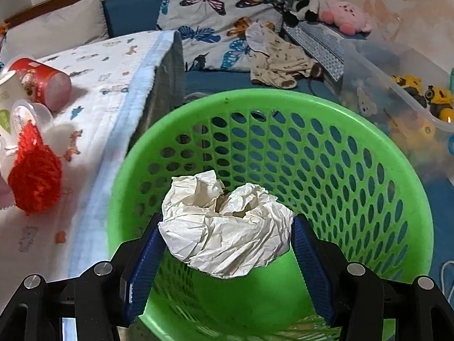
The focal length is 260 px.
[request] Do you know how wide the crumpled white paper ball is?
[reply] Roughly 0.059 m.
